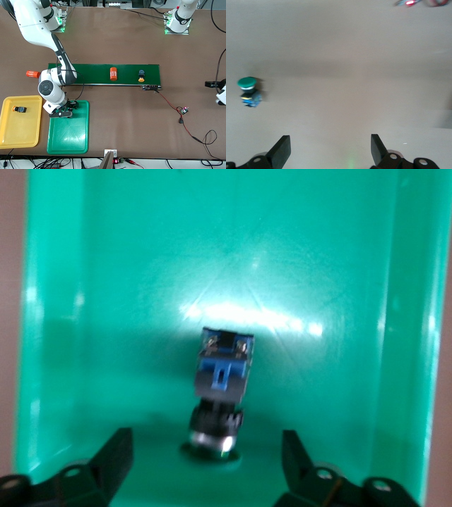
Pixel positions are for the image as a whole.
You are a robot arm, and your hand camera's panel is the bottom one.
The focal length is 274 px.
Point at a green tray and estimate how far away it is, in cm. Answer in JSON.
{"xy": [127, 275], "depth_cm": 18.9}
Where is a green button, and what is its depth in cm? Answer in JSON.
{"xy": [223, 394], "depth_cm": 15.3}
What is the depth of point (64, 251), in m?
0.184
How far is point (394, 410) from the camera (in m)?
0.176
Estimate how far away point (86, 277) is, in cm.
19.0
